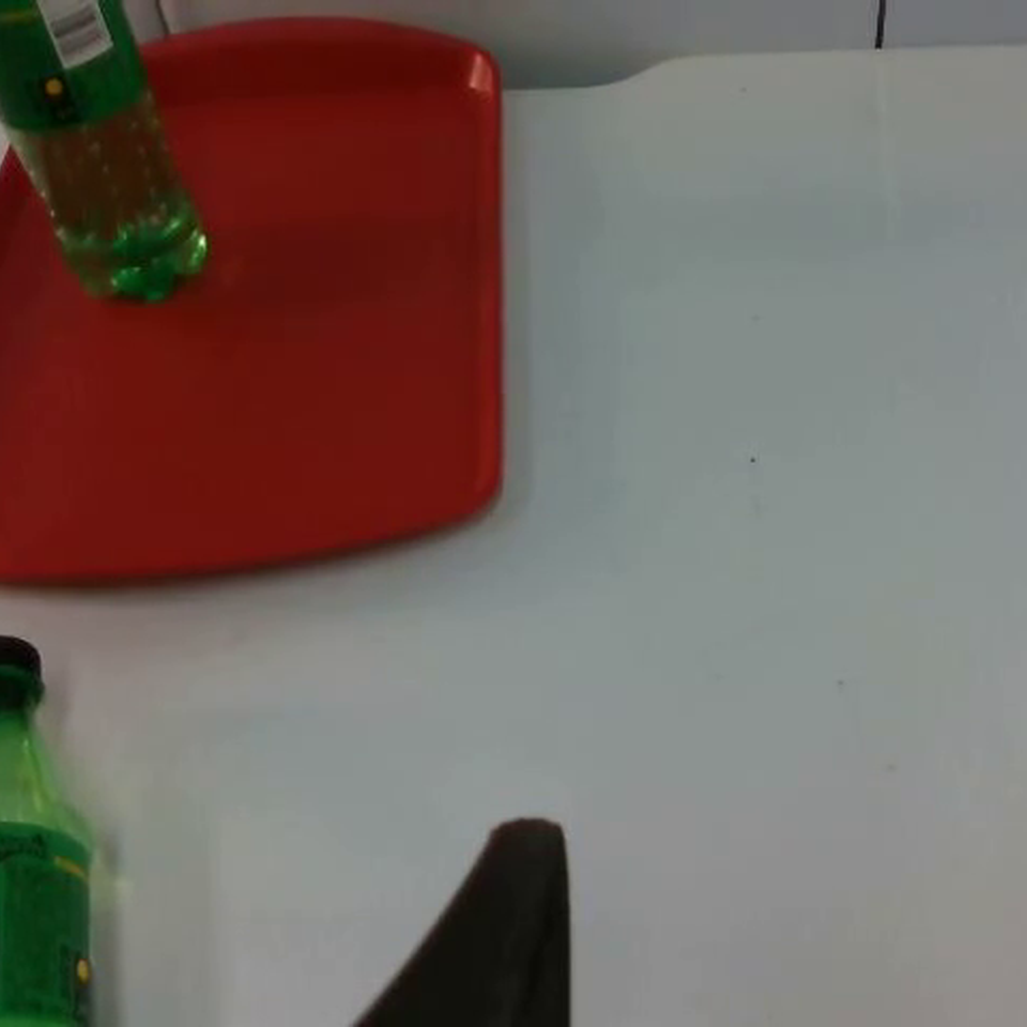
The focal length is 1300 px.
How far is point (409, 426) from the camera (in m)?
0.550
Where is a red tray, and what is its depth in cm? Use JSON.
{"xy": [300, 407], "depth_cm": 56.2}
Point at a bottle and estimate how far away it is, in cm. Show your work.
Position in the image: (58, 63)
Opposite edges: (23, 164), (156, 104)
Apparent span = √((156 - 23)² + (164 - 104)²) = 146 px
Physical span ≈ 6.0 cm
Depth = focal length × physical span / apparent span = 1300 × 6.0 / 146 = 53.4 cm
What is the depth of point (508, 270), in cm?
61.8
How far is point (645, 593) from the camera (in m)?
0.489
